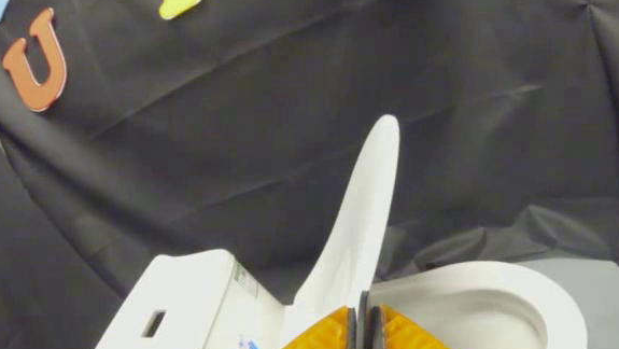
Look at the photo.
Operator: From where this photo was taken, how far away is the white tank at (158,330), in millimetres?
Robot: About 419 mm from the camera.
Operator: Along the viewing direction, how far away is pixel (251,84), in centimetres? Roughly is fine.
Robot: The camera is 90 cm from pixel (251,84).
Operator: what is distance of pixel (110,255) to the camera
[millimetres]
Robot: About 1258 mm from the camera.
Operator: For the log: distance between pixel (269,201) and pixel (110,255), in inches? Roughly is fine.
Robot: Roughly 32 in in a straight line.
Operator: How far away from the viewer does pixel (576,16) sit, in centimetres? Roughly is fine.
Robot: 61 cm, roughly.
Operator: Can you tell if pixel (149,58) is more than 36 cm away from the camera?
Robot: yes
